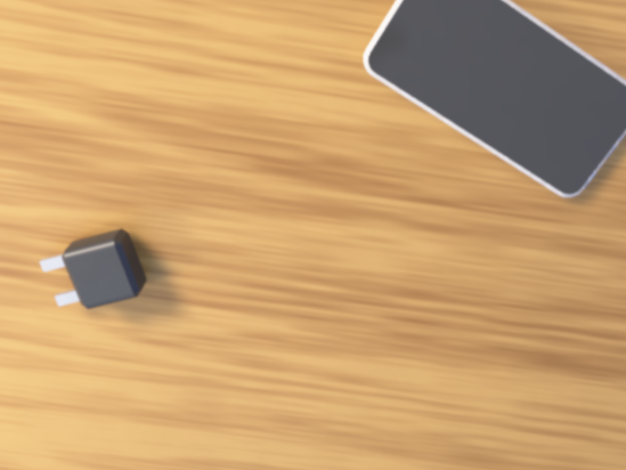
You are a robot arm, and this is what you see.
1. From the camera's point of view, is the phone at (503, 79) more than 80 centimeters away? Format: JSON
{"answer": false}
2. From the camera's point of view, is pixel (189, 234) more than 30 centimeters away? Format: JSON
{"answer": true}
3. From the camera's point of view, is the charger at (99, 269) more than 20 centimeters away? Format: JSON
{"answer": true}
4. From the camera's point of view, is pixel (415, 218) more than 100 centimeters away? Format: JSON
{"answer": false}
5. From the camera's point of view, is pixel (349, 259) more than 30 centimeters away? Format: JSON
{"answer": true}
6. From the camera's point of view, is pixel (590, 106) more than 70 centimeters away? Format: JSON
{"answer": false}
